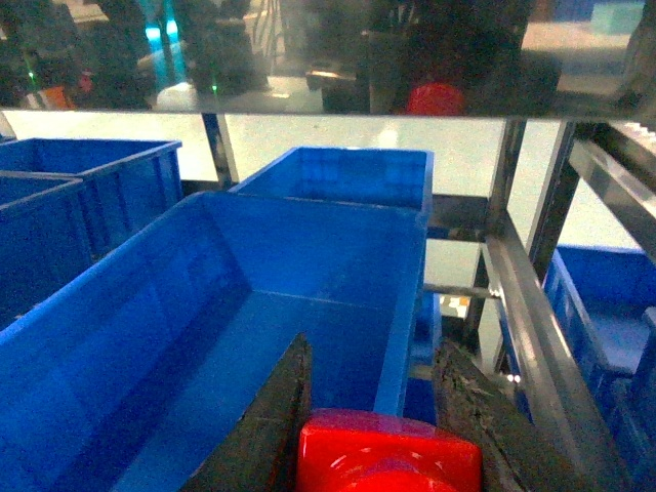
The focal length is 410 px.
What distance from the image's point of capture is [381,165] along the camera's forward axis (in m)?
0.97

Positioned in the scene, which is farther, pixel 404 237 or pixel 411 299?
pixel 404 237

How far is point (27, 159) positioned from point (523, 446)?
141.1 cm

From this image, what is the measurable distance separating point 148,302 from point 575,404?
51.1cm

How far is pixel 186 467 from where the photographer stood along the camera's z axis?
1.341 ft

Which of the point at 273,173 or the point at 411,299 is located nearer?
the point at 411,299

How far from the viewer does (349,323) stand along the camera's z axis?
58.4 cm

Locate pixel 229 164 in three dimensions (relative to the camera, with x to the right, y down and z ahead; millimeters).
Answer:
(-266, -229, 1029)

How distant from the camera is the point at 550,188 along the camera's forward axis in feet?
2.80

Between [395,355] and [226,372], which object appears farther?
[226,372]

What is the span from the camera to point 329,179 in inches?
39.20

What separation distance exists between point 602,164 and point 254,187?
1.917 feet

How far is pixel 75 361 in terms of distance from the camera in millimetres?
397

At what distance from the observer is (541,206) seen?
878 millimetres

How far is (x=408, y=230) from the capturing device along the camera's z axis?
1.743ft

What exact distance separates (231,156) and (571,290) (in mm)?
887

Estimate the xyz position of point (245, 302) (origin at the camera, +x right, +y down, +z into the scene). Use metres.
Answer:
(-0.137, 0.072, 0.626)
